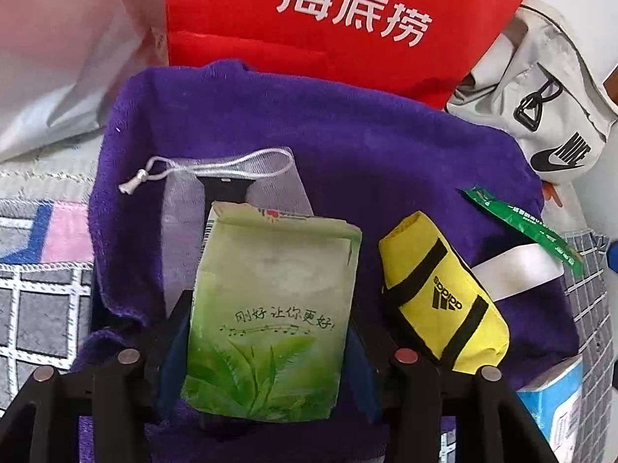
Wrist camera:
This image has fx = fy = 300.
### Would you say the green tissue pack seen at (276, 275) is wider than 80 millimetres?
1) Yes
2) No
2

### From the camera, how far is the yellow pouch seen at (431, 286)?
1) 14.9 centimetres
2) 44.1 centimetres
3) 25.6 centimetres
1

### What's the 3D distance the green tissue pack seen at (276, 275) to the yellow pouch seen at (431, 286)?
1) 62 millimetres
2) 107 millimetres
2

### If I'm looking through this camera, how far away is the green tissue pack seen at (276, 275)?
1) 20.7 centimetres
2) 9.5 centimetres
2

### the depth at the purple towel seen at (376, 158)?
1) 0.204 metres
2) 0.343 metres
1

